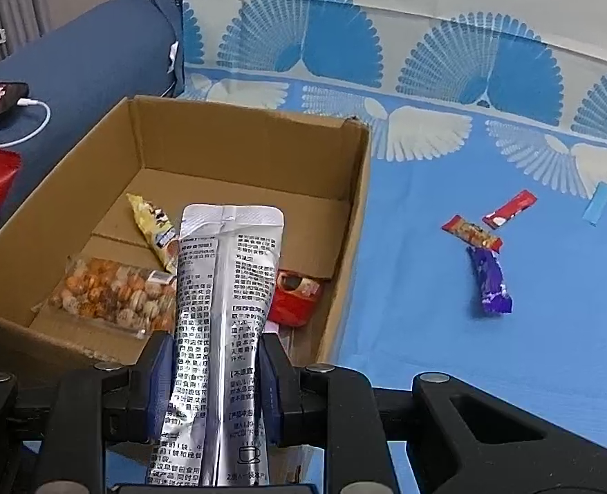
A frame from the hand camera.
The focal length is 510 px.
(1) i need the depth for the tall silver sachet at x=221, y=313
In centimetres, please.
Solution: roughly 14.4 cm
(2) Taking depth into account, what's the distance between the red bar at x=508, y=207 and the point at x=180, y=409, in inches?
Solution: roughly 23.3 in
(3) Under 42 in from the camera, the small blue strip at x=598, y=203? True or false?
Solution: true
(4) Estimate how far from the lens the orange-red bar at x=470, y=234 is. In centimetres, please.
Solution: roughly 58.5 cm
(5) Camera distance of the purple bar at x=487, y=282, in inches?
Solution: roughly 19.7 in
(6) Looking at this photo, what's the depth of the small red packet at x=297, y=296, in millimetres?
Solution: roughly 461 mm
